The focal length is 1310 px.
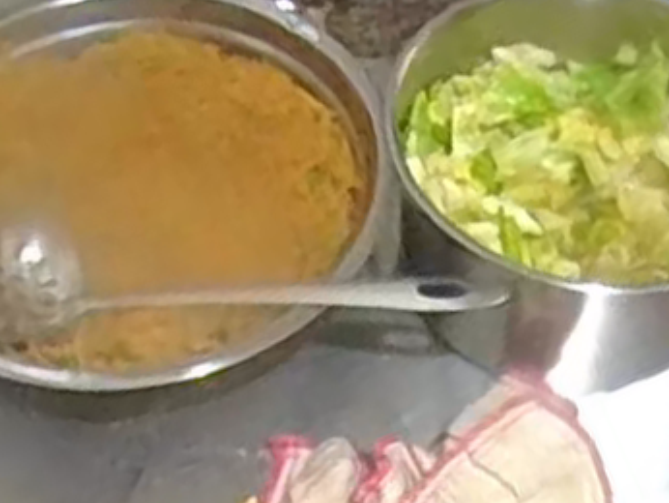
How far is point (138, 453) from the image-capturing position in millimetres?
641

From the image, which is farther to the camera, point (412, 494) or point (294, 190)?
point (294, 190)

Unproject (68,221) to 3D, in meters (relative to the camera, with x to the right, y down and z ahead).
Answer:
(-0.130, -0.015, 0.647)

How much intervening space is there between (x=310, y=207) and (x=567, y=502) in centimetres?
18.7

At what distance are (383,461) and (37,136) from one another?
9.73 inches

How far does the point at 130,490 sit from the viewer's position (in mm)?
622

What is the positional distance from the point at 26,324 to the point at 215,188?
0.110m

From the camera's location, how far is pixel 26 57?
2.353 feet

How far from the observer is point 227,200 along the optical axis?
25.28 inches

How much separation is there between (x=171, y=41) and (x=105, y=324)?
17.7cm

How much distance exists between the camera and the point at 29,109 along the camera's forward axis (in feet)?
2.260

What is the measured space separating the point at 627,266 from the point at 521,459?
0.130m

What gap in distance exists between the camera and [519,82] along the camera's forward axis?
671 mm

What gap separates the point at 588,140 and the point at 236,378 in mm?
218

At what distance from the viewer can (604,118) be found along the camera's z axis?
67.4 cm

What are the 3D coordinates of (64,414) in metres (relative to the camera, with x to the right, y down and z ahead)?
(-0.133, 0.080, 0.660)

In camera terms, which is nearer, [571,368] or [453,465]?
[453,465]

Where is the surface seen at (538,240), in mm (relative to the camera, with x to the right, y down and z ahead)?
(95, -5, 606)

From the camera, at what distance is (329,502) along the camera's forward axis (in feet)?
1.879

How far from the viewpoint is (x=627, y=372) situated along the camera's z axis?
2.100 ft

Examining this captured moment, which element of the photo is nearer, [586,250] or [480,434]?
[480,434]
